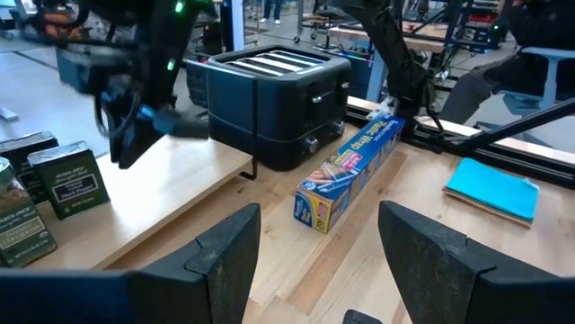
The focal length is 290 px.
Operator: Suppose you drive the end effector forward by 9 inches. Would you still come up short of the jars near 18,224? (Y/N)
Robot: N
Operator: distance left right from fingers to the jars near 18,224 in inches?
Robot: 10.6 to the left
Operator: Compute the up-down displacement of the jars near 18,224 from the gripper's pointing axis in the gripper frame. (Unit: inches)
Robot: 3.6 down
